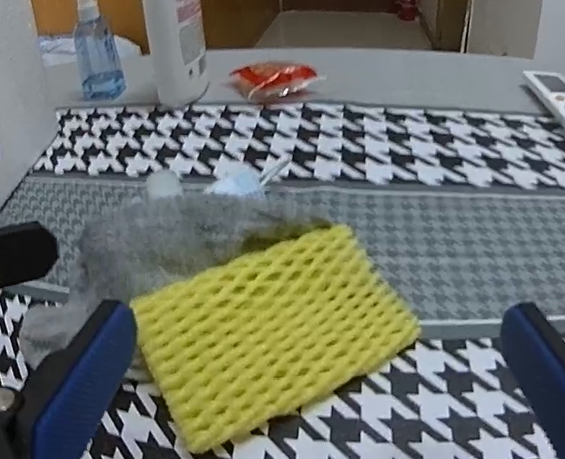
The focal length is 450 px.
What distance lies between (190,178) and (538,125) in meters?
0.301

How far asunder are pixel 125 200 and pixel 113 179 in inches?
1.24

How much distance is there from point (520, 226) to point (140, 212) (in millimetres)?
216

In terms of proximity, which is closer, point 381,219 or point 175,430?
point 175,430

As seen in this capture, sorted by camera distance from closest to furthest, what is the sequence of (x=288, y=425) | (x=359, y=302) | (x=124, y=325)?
(x=124, y=325)
(x=288, y=425)
(x=359, y=302)

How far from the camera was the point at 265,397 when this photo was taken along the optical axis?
0.533 feet

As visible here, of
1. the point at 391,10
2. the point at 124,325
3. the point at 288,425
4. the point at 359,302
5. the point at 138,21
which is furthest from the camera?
the point at 391,10

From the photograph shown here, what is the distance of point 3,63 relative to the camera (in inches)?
11.00

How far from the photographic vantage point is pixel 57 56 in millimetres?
1300

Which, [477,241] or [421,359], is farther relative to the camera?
[477,241]

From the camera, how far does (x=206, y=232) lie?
0.652 feet

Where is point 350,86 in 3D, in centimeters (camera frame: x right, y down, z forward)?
(6.6, -14.1, 41.7)

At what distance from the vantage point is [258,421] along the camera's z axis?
6.25 inches

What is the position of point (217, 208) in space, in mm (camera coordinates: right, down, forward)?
(-29, -9, 199)

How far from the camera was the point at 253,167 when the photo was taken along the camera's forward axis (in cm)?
31.5

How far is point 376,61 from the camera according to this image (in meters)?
0.467

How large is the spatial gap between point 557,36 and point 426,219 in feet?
3.984

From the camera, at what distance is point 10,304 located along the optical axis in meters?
0.222

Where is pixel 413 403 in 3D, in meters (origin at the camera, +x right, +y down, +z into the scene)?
(0.053, 0.074, 0.170)

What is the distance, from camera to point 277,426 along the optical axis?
168 mm

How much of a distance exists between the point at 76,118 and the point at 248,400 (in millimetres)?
358

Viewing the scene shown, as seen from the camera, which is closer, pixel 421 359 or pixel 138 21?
pixel 421 359

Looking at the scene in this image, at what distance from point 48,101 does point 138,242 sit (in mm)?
261
